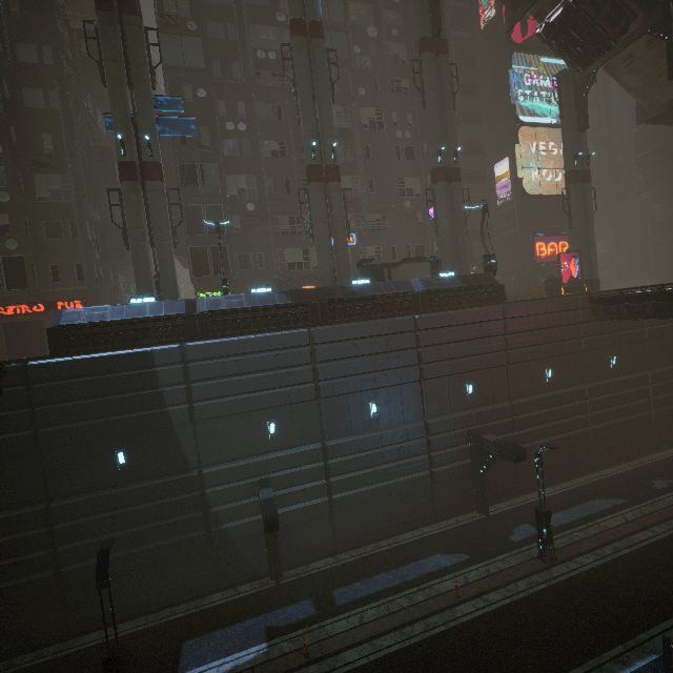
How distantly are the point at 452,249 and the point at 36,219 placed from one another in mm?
29182

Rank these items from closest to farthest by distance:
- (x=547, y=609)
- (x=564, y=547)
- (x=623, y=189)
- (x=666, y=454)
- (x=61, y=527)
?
(x=547, y=609)
(x=61, y=527)
(x=564, y=547)
(x=666, y=454)
(x=623, y=189)

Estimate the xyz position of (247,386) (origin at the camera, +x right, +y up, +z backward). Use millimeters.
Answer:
(-4283, -2407, -16219)

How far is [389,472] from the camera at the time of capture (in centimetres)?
1836

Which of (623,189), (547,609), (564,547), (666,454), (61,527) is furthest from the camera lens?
(623,189)

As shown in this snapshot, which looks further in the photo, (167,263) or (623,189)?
(623,189)

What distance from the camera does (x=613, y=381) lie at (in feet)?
75.6

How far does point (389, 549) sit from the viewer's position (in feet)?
57.7

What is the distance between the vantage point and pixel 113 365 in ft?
48.0

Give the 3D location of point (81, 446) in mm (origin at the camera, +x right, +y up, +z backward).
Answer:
(-10994, -4738, -14508)

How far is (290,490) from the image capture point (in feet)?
55.4

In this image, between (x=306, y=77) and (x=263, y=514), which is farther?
(x=306, y=77)

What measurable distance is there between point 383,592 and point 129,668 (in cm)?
1021

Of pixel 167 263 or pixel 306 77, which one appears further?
pixel 306 77

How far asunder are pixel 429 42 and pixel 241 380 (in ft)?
86.5

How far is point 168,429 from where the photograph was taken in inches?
609

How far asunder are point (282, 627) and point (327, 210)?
2195 centimetres

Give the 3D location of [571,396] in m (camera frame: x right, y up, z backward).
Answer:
(15.33, -3.94, -21.95)

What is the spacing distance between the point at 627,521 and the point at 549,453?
15.8 feet

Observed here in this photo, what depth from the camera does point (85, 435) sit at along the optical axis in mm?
14367

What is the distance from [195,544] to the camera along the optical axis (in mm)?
15633

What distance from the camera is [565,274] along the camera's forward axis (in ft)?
116

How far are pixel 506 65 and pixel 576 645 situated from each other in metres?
43.4
